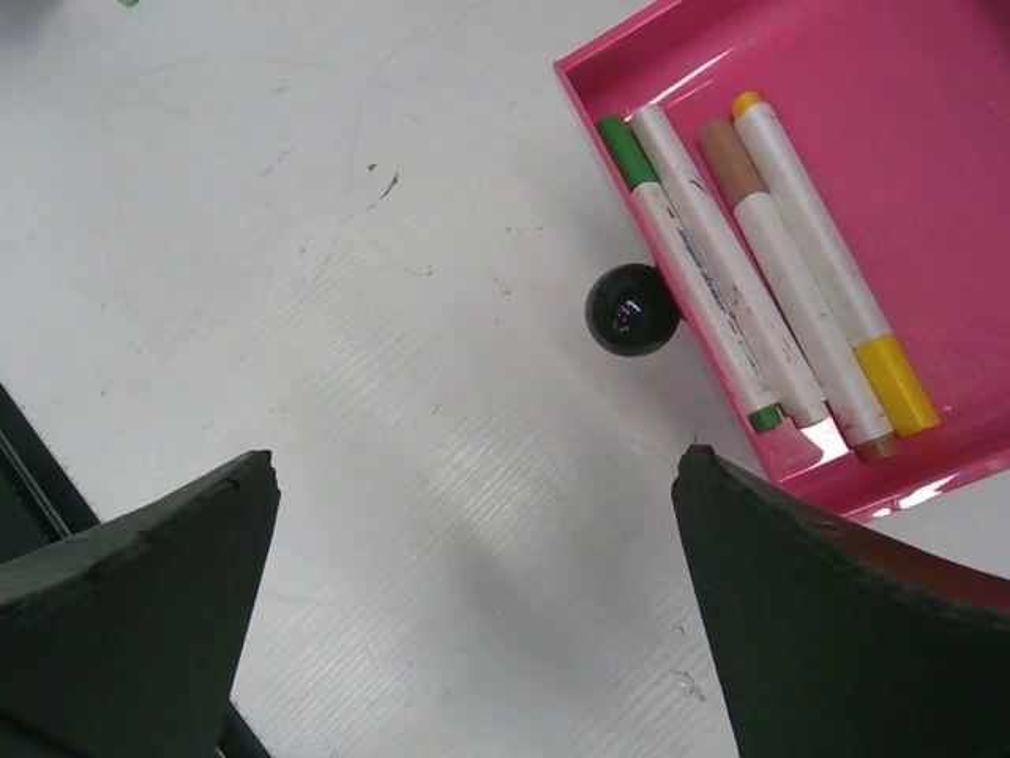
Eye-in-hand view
Operator: If the arm is centered on the black knob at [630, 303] and needs to be centered on the yellow cap at [881, 359], does it move left or right in the camera view?
Robot: right
Operator: Which way do you tap the black knob, left or right in this view, to close the gap between it and the yellow cap at [881, 359]?
Robot: right
